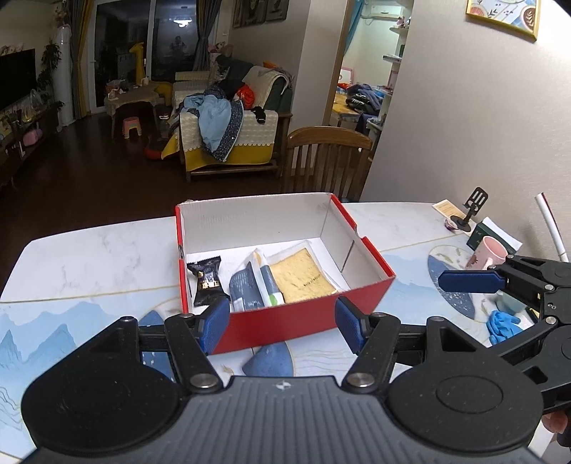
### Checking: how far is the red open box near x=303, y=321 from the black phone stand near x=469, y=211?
The vector from the red open box near x=303, y=321 to the black phone stand near x=469, y=211 has a length of 68.0cm.

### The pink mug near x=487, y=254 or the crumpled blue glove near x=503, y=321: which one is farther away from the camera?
Of the pink mug near x=487, y=254 and the crumpled blue glove near x=503, y=321, the one sitting further away is the pink mug.

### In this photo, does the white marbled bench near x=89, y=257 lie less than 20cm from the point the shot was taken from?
No

